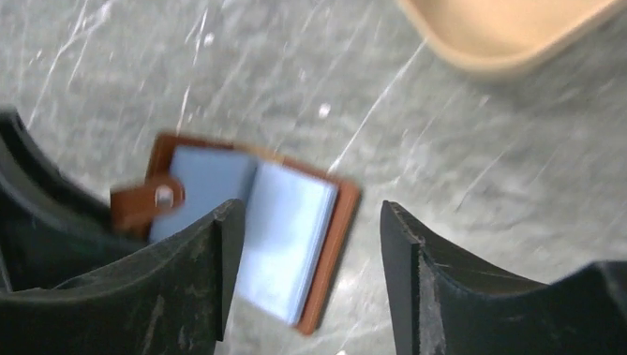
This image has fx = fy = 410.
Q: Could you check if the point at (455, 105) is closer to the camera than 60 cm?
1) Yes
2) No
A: 1)
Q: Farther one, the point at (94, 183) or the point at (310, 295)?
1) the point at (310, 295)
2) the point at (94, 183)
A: 2)
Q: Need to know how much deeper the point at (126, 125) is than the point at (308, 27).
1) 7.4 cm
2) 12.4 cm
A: 1)
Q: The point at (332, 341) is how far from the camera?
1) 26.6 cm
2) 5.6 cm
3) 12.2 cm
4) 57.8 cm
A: 1)
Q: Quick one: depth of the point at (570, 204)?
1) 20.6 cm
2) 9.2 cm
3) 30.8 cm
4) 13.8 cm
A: 1)
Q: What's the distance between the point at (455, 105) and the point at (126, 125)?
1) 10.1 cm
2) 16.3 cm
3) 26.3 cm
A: 3)
